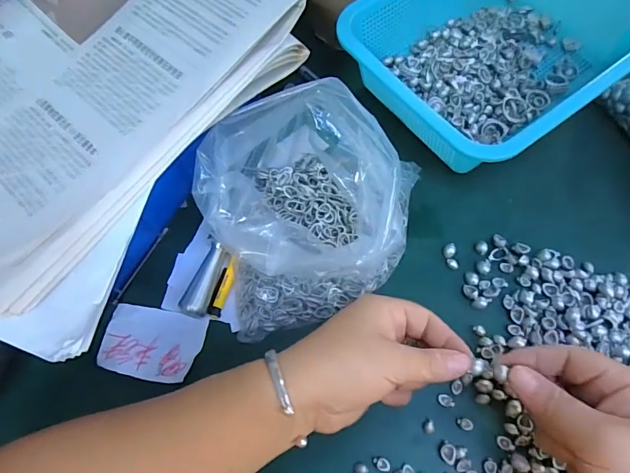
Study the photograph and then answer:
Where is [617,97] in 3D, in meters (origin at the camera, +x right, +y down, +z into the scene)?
(0.280, -0.129, 0.393)

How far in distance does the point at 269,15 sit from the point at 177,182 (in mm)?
150

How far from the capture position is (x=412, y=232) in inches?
14.22

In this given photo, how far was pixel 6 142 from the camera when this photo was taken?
284mm

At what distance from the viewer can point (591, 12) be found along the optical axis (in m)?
0.422

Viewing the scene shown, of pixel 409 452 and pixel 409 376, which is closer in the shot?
pixel 409 376

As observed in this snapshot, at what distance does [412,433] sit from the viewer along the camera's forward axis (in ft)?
0.989

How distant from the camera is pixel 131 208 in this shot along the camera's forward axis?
26.5cm

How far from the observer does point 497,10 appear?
0.450 meters

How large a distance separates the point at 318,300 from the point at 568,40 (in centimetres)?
37.2

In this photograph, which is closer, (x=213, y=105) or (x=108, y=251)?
(x=108, y=251)

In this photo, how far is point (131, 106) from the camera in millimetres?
284

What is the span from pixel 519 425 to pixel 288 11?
12.95 inches

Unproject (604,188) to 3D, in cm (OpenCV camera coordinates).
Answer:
(26.8, -4.5, 39.4)

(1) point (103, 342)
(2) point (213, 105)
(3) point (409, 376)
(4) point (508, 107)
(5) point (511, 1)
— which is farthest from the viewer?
(5) point (511, 1)

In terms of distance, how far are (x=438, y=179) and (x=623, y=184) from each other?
0.173 meters

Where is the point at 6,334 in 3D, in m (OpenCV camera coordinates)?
(-0.178, 0.056, 0.246)

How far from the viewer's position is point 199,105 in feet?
0.915

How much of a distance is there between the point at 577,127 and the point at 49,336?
1.542ft

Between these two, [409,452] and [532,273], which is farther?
[532,273]

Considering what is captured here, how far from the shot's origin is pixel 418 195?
1.239ft

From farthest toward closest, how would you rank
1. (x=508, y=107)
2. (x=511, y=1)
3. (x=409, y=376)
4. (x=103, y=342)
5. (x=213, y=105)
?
(x=511, y=1)
(x=508, y=107)
(x=103, y=342)
(x=213, y=105)
(x=409, y=376)

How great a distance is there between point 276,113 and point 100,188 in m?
0.142
